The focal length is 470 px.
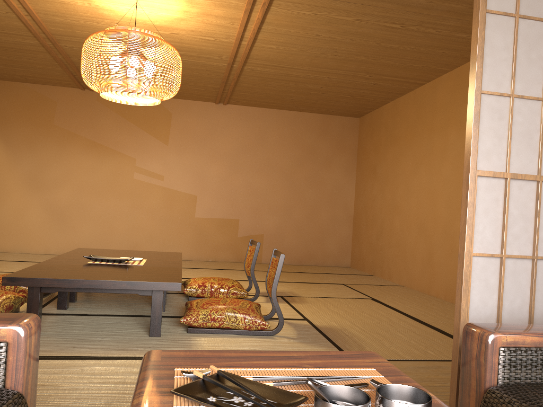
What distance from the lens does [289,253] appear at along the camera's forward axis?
25.1 ft

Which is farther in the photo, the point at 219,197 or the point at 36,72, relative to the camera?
the point at 219,197

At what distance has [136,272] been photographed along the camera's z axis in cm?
314

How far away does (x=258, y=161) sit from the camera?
297 inches

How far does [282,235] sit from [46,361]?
17.9 ft

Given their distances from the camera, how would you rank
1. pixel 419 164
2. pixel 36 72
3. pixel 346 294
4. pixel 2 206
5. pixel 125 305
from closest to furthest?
pixel 125 305 < pixel 346 294 < pixel 419 164 < pixel 36 72 < pixel 2 206

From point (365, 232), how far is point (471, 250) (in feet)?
18.6

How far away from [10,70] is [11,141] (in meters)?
1.08

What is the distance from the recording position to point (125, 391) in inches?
79.8

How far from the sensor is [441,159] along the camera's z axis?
17.2 ft

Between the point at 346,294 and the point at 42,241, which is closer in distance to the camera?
the point at 346,294

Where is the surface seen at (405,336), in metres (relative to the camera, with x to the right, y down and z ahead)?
(0.95, 0.87, 3.32)

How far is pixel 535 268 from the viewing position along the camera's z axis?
1.74m

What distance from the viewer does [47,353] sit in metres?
2.47

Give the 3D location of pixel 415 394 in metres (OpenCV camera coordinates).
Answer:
(0.23, 0.29, 0.76)

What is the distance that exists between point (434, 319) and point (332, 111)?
14.2 feet

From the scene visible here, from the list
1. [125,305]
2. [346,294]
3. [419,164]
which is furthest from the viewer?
[419,164]

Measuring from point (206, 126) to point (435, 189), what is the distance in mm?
3701

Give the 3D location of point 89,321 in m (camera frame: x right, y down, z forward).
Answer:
(-1.23, 0.74, 3.17)

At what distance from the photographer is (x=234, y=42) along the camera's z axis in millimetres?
4646

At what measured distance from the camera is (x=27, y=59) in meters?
5.71

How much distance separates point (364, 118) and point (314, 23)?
3.67 meters

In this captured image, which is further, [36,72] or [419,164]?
[36,72]
